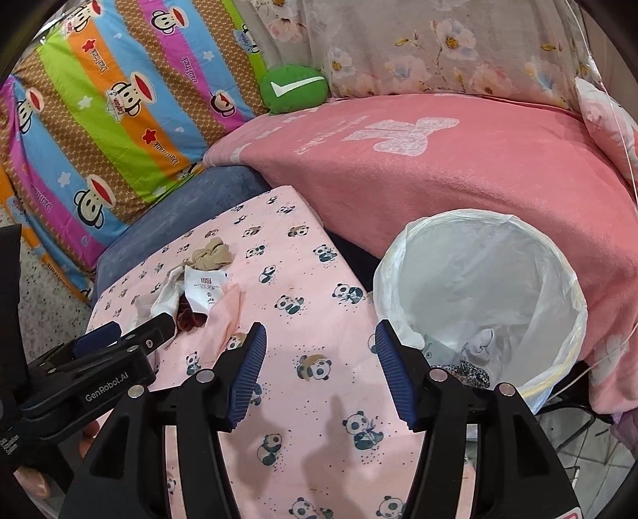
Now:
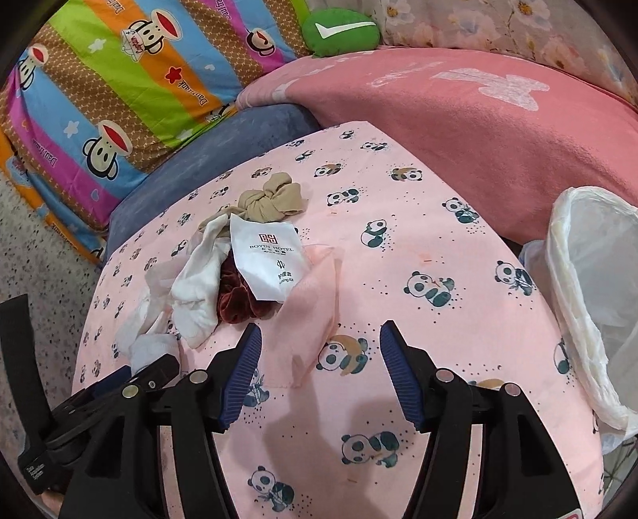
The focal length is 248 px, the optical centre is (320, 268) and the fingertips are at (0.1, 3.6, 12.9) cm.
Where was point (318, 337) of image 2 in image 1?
[223, 333]
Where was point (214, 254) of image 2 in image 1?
[176, 290]
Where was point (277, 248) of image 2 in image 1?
[210, 286]
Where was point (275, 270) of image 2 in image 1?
[206, 298]
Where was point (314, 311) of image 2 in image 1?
[221, 318]
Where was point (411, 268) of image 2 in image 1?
[281, 293]
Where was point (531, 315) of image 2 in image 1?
[353, 316]
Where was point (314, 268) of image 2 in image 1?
[224, 296]
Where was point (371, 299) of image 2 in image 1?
[256, 312]
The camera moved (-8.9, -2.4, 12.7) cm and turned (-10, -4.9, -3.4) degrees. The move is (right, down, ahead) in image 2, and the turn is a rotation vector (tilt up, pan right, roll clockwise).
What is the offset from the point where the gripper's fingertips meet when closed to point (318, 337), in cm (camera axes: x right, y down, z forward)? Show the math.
In image 1: (223, 333)
Lens distortion: too large to triangulate
Depth ≈ 15.5 cm
Right of the camera = (x - centre x) * depth / focal length = (318 - 320) * 15.5 / 248 = -0.1 cm
Down from the camera = (y - centre y) * depth / focal length = (337 - 268) * 15.5 / 248 = 4.3 cm
From the fingertips = (right, down, depth) - fingertips = (-0.1, 4.3, 15.5) - (0.1, 3.6, 12.9) = (-0.2, 0.7, 2.6) cm
If I closed now, would that point be between the fingertips? no
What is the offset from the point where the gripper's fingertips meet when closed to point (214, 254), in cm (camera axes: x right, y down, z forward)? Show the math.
In image 1: (176, 290)
Lens distortion: too large to triangulate
Depth ≈ 20.4 cm
Right of the camera ≈ -9.3 cm
Down from the camera ≈ -1.3 cm
From the fingertips = (right, down, depth) - fingertips = (-9.3, -1.3, 20.4) - (0.1, 3.6, 12.9) = (-9.4, -4.9, 7.5) cm
If I closed now, would that point be between the fingertips? no
